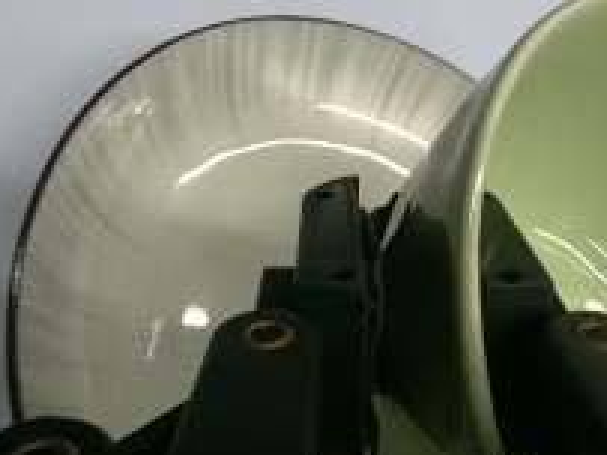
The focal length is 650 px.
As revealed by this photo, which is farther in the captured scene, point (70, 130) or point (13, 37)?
point (13, 37)

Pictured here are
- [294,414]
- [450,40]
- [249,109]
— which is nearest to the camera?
[294,414]

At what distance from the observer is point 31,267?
122mm

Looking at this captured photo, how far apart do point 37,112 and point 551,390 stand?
0.483ft

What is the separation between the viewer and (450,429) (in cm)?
7.6

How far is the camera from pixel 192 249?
16.5 centimetres

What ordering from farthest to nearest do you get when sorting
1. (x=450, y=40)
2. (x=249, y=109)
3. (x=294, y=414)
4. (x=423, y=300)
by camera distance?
(x=450, y=40) → (x=249, y=109) → (x=423, y=300) → (x=294, y=414)

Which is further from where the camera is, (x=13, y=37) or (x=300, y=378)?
(x=13, y=37)

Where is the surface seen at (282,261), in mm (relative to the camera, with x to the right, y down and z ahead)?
(-5, 9, 176)

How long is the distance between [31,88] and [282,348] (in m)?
0.13

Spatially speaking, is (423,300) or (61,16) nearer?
(423,300)

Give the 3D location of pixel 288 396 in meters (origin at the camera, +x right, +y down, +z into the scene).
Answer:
(-0.001, 0.016, 0.063)

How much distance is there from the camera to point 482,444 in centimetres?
7.1

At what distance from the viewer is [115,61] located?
18.8 cm

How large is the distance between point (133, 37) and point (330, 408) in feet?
0.49

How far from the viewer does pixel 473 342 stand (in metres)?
0.07

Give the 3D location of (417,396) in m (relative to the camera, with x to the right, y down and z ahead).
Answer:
(0.015, 0.022, 0.084)

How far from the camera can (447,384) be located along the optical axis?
0.08m

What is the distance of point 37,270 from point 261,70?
0.284 ft

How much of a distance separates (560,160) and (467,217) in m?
0.11

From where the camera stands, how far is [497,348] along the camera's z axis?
0.254 feet

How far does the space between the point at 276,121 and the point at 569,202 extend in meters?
0.09

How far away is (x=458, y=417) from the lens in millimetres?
74
